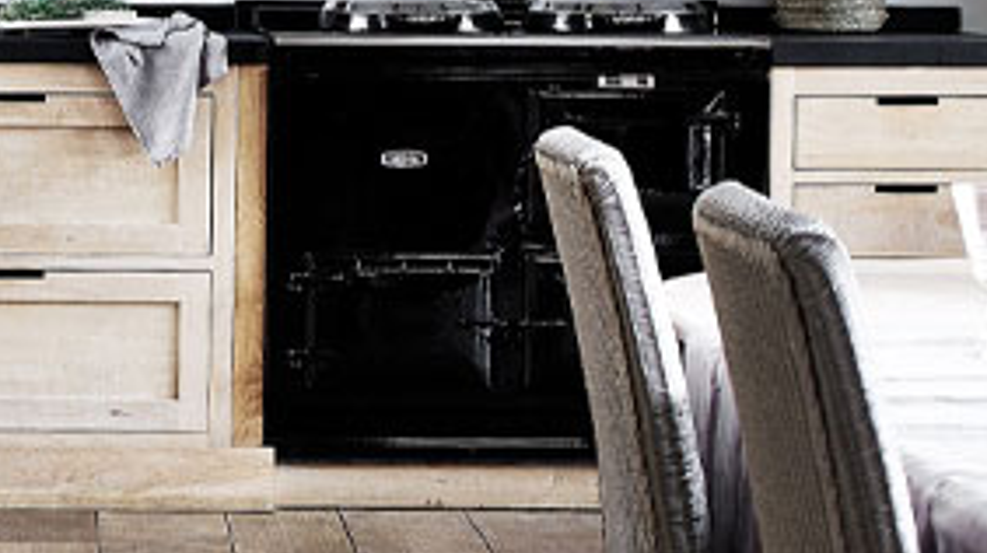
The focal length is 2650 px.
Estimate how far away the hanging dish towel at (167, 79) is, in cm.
486.7
